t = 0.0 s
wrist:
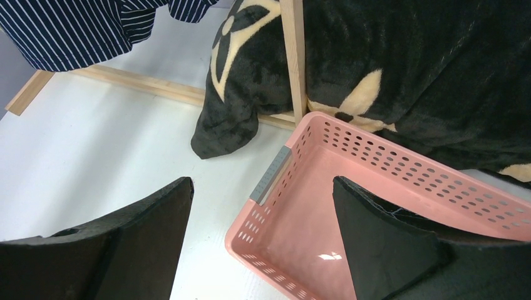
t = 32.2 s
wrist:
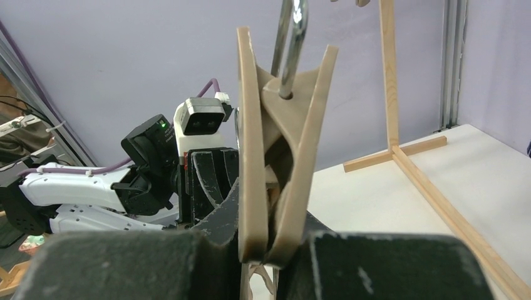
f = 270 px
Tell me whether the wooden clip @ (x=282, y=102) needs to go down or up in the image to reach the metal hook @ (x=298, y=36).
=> up
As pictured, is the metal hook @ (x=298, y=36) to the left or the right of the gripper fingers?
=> right
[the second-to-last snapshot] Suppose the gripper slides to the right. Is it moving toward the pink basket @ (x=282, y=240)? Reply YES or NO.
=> YES
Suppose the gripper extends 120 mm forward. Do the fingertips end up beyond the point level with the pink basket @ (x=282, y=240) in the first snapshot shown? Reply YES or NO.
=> YES
